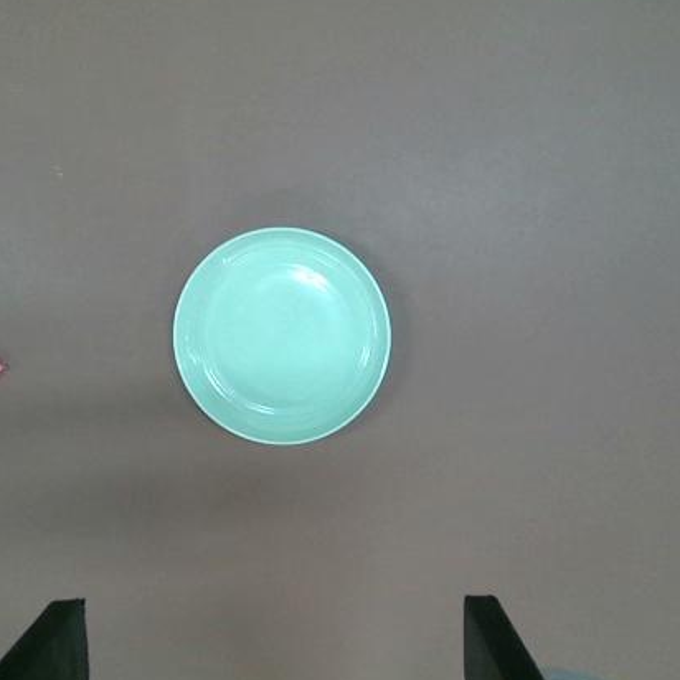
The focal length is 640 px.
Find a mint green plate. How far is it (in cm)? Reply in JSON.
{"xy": [283, 322], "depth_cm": 60.2}
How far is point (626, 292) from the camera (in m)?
0.588
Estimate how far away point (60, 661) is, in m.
0.132
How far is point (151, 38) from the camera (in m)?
0.571
